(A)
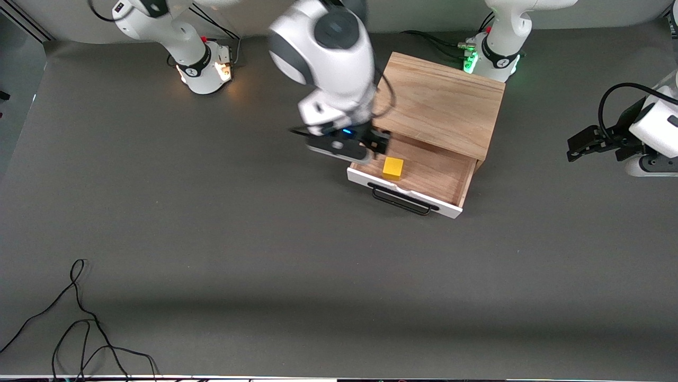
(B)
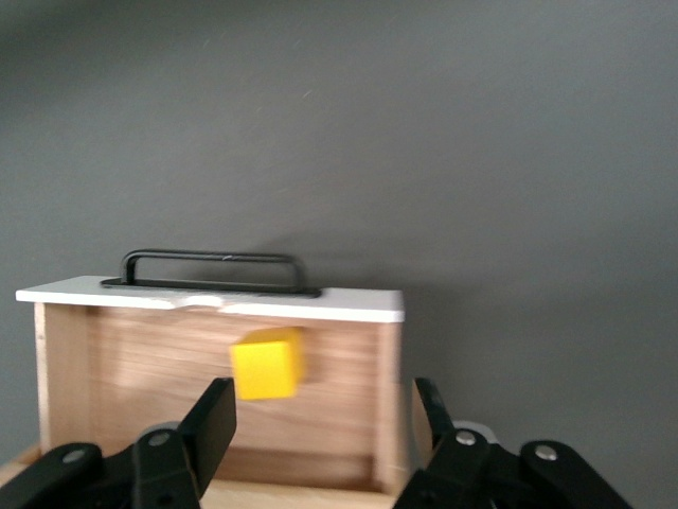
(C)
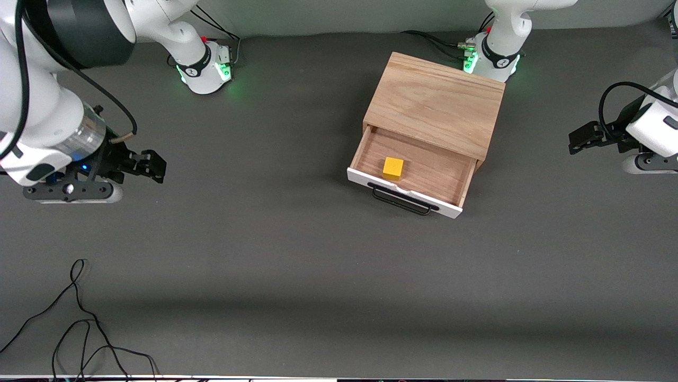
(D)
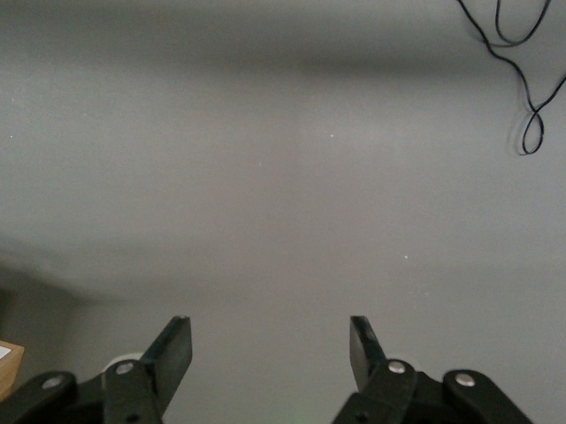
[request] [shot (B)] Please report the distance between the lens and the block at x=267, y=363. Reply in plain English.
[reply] Somewhere near 0.324 m.
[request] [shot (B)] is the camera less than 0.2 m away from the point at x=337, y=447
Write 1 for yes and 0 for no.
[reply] 0
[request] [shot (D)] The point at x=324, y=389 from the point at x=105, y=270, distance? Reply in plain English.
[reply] They're about 0.460 m apart.
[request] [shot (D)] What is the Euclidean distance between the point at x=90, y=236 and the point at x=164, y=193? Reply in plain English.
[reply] About 0.147 m apart.
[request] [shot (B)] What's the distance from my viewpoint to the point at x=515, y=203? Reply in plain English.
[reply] 0.465 m, roughly.
